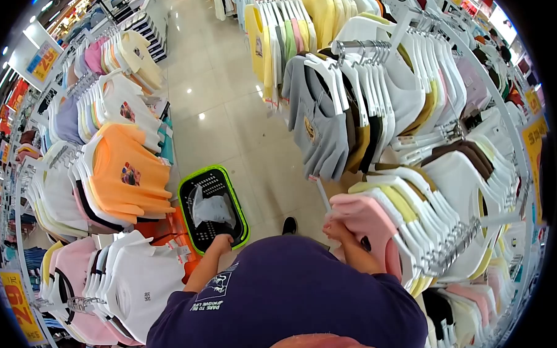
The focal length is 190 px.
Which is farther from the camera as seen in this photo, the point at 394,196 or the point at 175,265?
the point at 175,265

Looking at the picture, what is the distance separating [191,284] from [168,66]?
255.8 cm

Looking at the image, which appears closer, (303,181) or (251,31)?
(251,31)

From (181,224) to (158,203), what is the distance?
356 millimetres

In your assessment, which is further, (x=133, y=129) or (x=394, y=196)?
(x=133, y=129)

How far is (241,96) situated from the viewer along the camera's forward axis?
1657mm

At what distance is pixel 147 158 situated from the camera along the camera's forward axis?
2.849 feet

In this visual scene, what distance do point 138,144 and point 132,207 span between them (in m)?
0.374

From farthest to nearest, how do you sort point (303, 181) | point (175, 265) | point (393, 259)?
point (303, 181) → point (175, 265) → point (393, 259)

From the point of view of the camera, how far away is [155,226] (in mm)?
1016

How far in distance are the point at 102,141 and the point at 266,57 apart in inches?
31.59

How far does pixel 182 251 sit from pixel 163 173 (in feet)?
1.695

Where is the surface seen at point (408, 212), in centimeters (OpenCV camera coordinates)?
(35.4, 10.2, 41.4)

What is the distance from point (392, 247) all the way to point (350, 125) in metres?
0.366

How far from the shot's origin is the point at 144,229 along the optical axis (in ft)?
3.144

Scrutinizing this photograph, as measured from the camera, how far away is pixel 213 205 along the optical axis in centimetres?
120.5

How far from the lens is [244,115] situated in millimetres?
1601

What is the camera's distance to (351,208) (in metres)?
0.558

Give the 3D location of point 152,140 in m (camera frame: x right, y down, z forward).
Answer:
(-0.813, -0.227, 1.014)

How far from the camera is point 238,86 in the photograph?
1686 mm

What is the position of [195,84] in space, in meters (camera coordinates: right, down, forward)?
(-0.894, -0.994, 1.753)

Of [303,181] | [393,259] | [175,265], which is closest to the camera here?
[393,259]

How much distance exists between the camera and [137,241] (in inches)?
21.20
